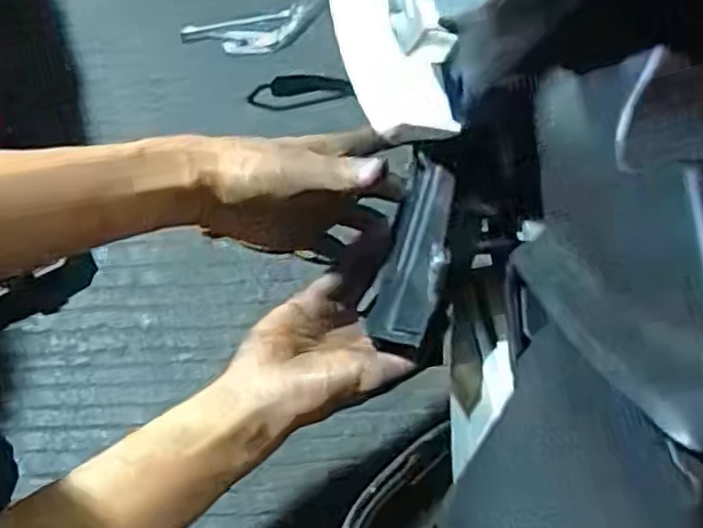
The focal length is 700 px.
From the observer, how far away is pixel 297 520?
1.871 feet

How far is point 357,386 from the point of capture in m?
0.406

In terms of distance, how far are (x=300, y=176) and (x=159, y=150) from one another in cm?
8.5

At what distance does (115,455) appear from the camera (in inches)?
14.36

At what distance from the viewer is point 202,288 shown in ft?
2.207

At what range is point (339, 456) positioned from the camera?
1.957ft

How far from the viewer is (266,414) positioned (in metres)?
0.396

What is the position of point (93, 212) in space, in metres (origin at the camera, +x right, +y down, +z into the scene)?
(-0.143, -0.028, 0.379)

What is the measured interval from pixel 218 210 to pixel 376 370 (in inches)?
5.23

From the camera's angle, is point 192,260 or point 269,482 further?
point 192,260

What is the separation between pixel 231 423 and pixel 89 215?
13.9 cm

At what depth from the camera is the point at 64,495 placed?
34.4 centimetres

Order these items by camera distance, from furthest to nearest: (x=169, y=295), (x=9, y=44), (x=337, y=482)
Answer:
1. (x=9, y=44)
2. (x=169, y=295)
3. (x=337, y=482)

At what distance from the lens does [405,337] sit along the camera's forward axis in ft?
0.875

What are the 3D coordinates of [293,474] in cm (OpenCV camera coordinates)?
(-5.1, 18.1, 59.0)

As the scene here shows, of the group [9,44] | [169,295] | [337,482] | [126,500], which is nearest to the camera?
[126,500]

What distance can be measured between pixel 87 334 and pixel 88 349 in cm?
1.5

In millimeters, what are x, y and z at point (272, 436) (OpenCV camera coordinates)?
(-47, 100, 399)

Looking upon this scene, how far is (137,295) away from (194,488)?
33.2cm

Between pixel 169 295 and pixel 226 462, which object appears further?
pixel 169 295

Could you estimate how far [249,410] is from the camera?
0.392m

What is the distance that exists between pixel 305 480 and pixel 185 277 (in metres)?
0.230

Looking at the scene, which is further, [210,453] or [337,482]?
[337,482]
